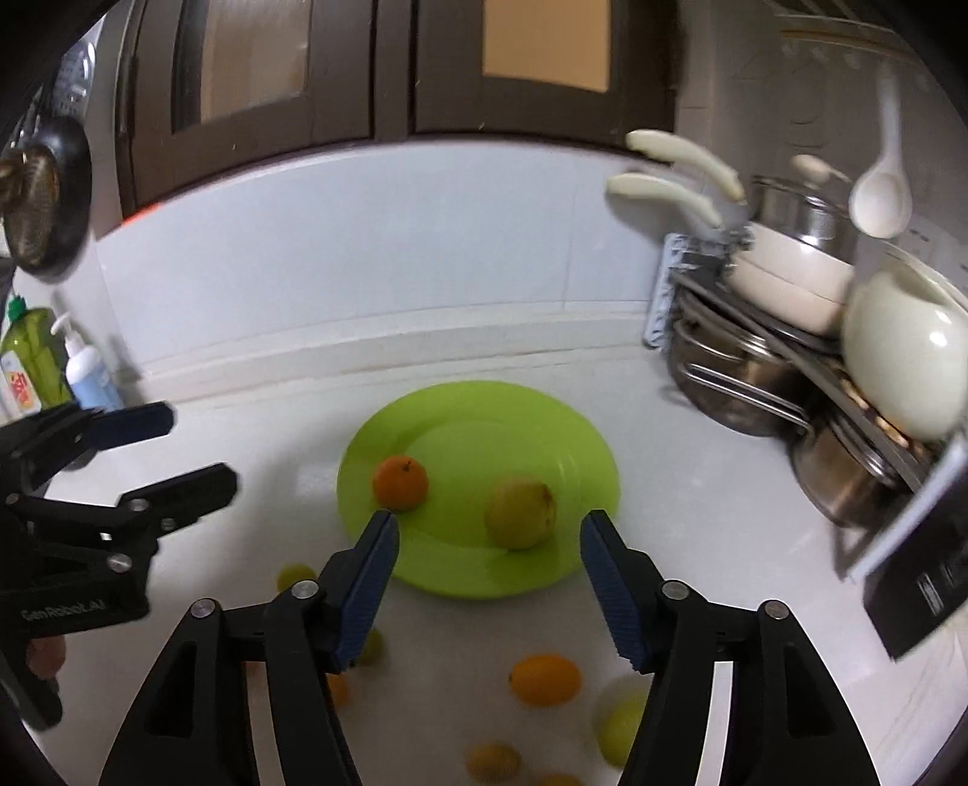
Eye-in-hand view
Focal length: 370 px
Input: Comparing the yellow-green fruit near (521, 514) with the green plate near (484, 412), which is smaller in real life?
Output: yellow-green fruit
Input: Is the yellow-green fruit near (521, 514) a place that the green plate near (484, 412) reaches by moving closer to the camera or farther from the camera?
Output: closer
